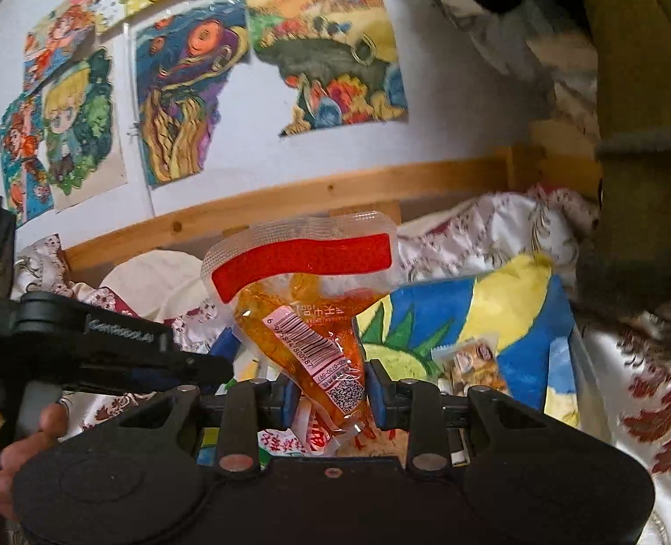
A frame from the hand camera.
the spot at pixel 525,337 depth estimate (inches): 10.2
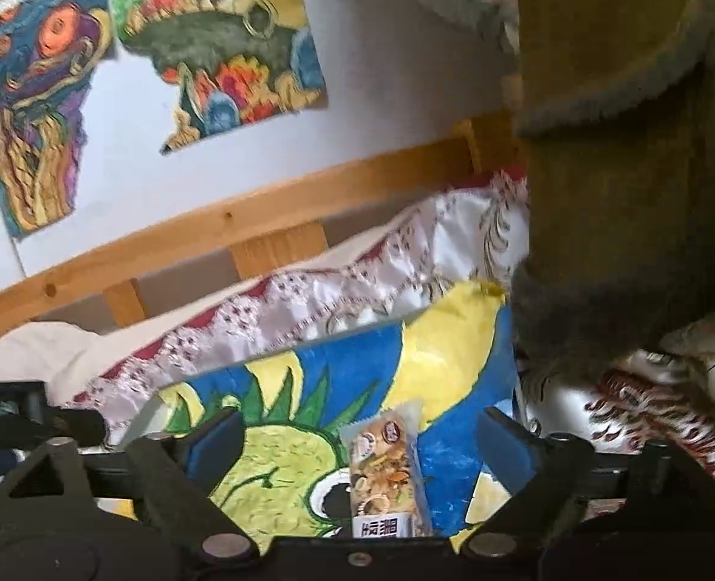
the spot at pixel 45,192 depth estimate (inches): 21.7
